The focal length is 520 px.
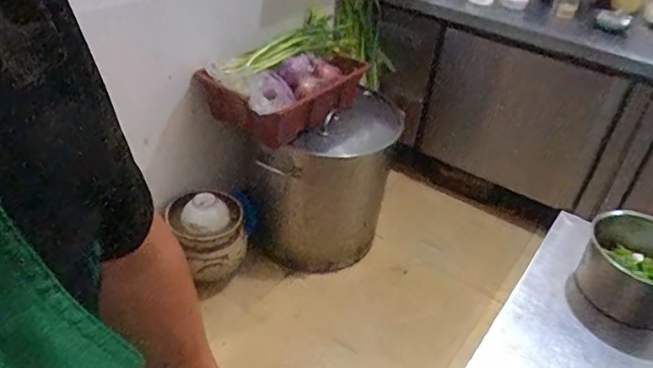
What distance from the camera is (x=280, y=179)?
5.171 feet

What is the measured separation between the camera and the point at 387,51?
6.260 ft

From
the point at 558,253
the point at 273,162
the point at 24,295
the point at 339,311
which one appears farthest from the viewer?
the point at 339,311

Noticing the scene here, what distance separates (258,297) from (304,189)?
0.390 meters

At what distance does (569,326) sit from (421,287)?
1.068 metres

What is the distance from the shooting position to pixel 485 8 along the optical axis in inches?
69.87

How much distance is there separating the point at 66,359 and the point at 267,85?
4.012ft

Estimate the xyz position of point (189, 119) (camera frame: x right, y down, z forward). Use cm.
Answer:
(-40.2, -18.9, 153.4)

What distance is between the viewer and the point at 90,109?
302mm

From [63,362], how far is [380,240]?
1773 millimetres

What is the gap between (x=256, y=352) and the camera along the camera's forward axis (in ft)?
5.079

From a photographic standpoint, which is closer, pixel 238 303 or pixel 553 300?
pixel 553 300

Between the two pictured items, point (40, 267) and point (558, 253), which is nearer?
point (40, 267)

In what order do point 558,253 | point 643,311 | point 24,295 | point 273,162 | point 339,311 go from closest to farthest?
point 24,295 → point 643,311 → point 558,253 → point 273,162 → point 339,311

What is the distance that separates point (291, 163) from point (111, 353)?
1.329m

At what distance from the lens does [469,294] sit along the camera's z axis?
1.778 m

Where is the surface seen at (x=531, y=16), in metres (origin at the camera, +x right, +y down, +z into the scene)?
(0.590, -0.483, 1.511)

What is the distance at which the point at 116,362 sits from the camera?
0.245 meters

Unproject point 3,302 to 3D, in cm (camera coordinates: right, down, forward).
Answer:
(-12.2, 4.5, 19.7)

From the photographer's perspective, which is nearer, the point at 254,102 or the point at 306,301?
the point at 254,102

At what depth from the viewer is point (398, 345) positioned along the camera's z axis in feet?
5.463

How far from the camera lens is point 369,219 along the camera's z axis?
1785 millimetres

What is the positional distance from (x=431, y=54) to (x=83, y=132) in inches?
63.25
